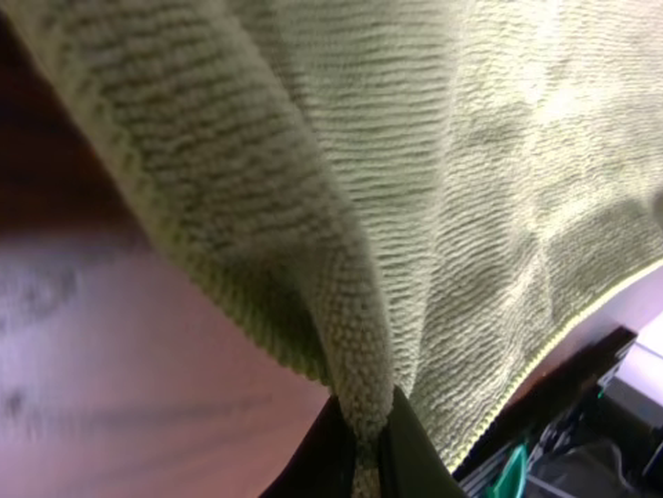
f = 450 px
Figure out whether the surface at (520, 89) or the surface at (18, 244) is nearer the camera.
surface at (18, 244)
Figure out whether the surface at (26, 22) or the surface at (648, 382) is nearer the camera.
surface at (26, 22)
Figure out whether the surface at (86, 58) or the surface at (307, 325) is nearer the camera.
surface at (86, 58)
How far off is the surface at (520, 89) from the surface at (49, 114), in metres?
0.133
For this image, determine the depth of the surface at (49, 114). [metres]
0.076
